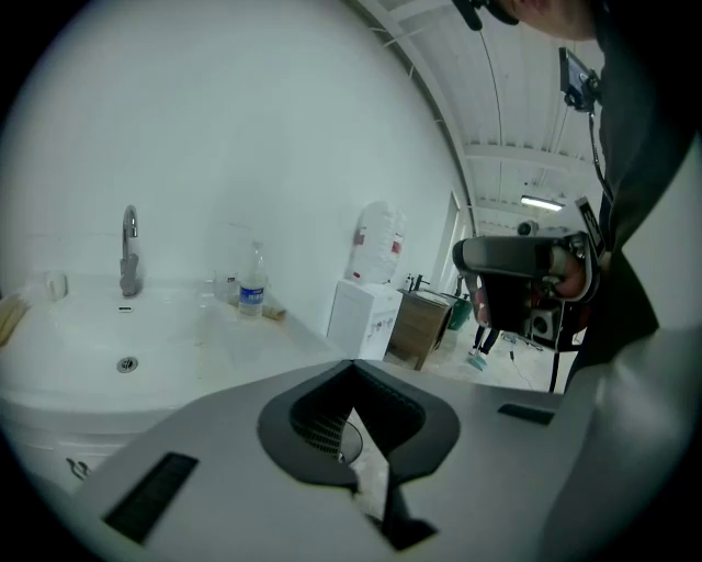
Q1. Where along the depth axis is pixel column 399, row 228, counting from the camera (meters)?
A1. 0.858 meters

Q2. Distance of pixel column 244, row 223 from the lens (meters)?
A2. 0.544 meters

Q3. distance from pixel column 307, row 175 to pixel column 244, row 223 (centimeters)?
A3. 35.0 centimeters

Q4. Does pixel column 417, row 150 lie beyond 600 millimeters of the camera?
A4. Yes

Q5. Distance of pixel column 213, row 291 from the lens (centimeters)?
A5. 48.5 centimeters

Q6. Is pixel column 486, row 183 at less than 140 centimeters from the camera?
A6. No

